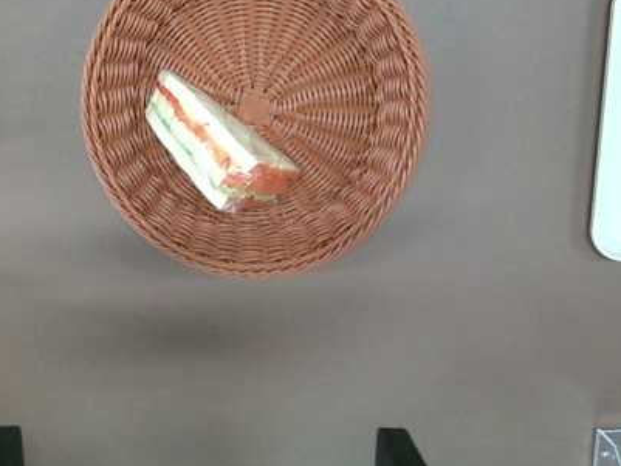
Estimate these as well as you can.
(1) Tell me the distance from the camera to the spot at pixel x=291, y=10. Use cm.
Solution: ~53 centimeters
(2) What's the z-distance of the spot at pixel x=347, y=116 from the camera (cm)?
Solution: ~55 centimeters
(3) How far away from the viewer does the spot at pixel x=553, y=451 sit (cm)?
Solution: ~67 centimeters
(4) Tell me the distance from the viewpoint to the spot at pixel x=435, y=174. Use cm.
Solution: ~59 centimeters
(5) Checking: how far is the spot at pixel x=350, y=344 from my camera right now (cm)?
Solution: ~62 centimeters
(6) In this picture, how far from the camera is the spot at pixel x=243, y=113 (cm)?
Solution: ~54 centimeters
(7) the depth at the spot at pixel x=341, y=212 (cm)?
Solution: ~56 centimeters
